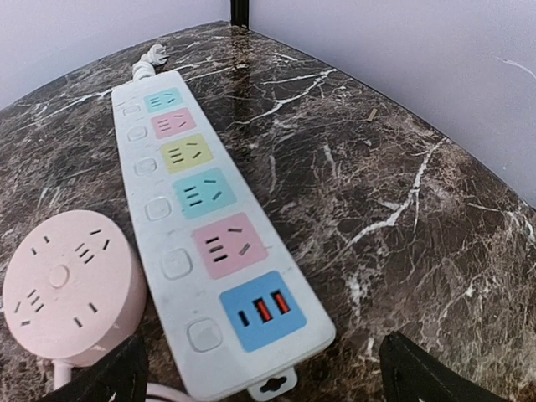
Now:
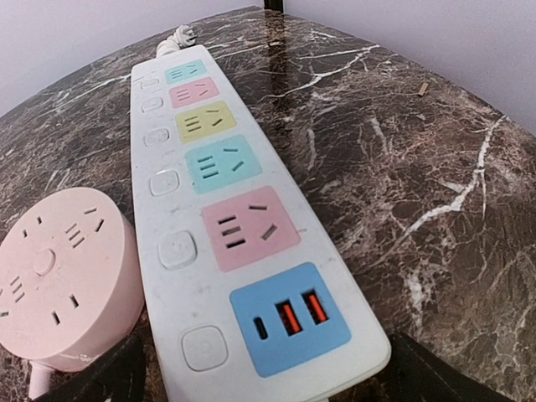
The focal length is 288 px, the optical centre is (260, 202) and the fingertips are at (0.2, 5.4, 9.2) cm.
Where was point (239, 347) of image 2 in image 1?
[230, 333]
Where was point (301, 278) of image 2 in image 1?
[270, 282]
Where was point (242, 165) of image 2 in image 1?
[220, 195]
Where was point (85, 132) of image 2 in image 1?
[69, 151]
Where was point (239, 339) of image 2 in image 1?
[229, 327]
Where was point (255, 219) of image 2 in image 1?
[234, 239]
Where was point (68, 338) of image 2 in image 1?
[91, 338]
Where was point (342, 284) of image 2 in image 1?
[299, 285]
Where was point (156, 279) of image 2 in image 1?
[162, 287]
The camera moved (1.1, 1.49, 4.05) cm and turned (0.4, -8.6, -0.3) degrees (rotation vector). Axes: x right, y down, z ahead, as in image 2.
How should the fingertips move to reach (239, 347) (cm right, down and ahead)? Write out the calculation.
In image 1: (230, 333)
Lens distortion: significant, but it mostly cancels in the depth
With the camera's turn undone = (230, 333) rotated by (-0.4, 8.6, 0.3) degrees = (273, 335)
Parallax in x = 273 - 239 = 34 px
Pixels from centre = 273 - 260 = 13 px
Depth = (focal length * move right - pixels from centre * move ahead) / parallax = (288 * 1.1 - 13 * 4.05) / 34 = (316.8 - 52.65) / 34 = 264.15 / 34 = 7.8 cm
Right of the camera ~ -0.6 cm
Down from the camera ~ 4.3 cm
From the fingertips = (right, down, depth) - fingertips = (-0.6, 4.3, 7.8) - (0.2, 5.4, 9.2) = (-0.8, -1.1, -1.4) cm
Would the fingertips close on that exact spot? maybe
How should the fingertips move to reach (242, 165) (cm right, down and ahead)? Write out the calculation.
In image 1: (220, 195)
Lens distortion: small
With the camera's turn undone = (220, 195) rotated by (-0.4, 8.6, 0.3) degrees = (264, 197)
Parallax in y = 197 - 165 = 32 px
Pixels from centre = 197 - 202 = -5 px
Depth = (focal length * move down - pixels from centre * move ahead) / parallax = (288 * 1.49 - (-5) * 4.05) / 32 = (429.12 - (-20.25)) / 32 = 449.37 / 32 = 14.0 cm
Right of the camera = (x - centre x) * depth / focal length = (242 - 260) * 14.0 / 288 = -0.9 cm
Down from the camera = (y - centre y) * depth / focal length = (165 - 202) * 14.0 / 288 = -1.8 cm
From the fingertips = (right, down, depth) - fingertips = (-0.9, -1.8, 14.0) - (0.2, 5.4, 9.2) = (-1.1, -7.2, 4.8) cm
Would the fingertips close on that exact spot? no
